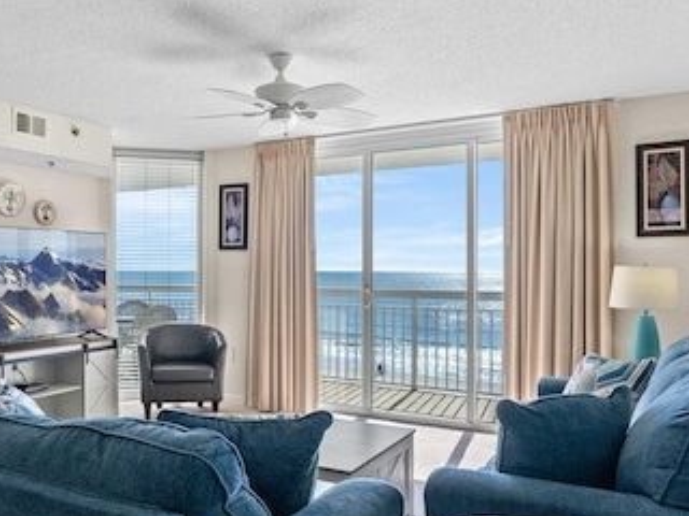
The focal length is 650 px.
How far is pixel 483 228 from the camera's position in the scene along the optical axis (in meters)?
5.11

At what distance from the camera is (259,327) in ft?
19.0

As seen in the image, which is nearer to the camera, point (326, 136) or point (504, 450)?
point (504, 450)

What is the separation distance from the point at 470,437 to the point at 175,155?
3.60 meters

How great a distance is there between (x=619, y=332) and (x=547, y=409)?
2.82m

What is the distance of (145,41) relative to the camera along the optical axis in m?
3.10

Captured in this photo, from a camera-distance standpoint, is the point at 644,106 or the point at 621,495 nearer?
the point at 621,495

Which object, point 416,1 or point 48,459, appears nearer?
point 48,459

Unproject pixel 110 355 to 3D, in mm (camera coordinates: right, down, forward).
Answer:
(-1849, 772, 4937)

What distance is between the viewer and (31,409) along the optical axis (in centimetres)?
195

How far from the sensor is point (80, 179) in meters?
5.12

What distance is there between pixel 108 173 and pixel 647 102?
3.97 meters

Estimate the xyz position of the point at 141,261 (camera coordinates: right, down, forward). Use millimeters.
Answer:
(-1928, 30, 5923)

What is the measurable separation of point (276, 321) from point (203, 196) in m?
1.44

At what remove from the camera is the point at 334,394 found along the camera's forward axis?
582 centimetres

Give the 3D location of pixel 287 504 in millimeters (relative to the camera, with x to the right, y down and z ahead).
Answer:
(-150, 622, 1637)

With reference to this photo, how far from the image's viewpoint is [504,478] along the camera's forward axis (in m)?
2.00

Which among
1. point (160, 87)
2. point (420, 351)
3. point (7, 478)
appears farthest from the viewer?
point (420, 351)

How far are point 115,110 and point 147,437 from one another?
3652 mm

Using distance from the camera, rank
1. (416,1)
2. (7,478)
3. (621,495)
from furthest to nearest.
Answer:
(416,1) > (621,495) > (7,478)

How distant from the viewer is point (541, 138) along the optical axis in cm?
472

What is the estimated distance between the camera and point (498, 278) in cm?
504

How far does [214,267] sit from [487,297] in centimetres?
256
